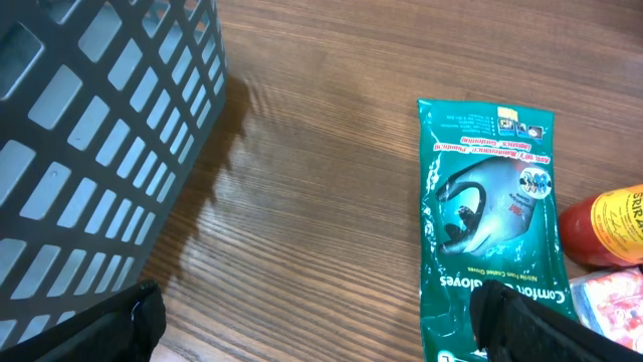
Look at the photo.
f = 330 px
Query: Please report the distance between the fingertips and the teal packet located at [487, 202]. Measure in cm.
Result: Around 25.8 cm to the teal packet located at [487, 202].
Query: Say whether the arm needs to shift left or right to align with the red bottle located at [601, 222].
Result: Going by the photo, right.
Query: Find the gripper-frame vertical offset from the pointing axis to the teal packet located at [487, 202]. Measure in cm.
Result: The up/down offset of the teal packet located at [487, 202] from the tool axis, in the gripper frame, is 7.8 cm down.
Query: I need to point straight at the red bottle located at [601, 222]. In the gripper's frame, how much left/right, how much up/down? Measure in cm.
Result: The alignment correction needed for the red bottle located at [601, 222] in the gripper frame is 22.7 cm right and 7.2 cm down.
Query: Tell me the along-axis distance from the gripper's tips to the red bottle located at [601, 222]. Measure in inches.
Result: 5.9 in forward.
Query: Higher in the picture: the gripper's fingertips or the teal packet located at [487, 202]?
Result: In the picture, the teal packet located at [487, 202] appears higher than the gripper's fingertips.
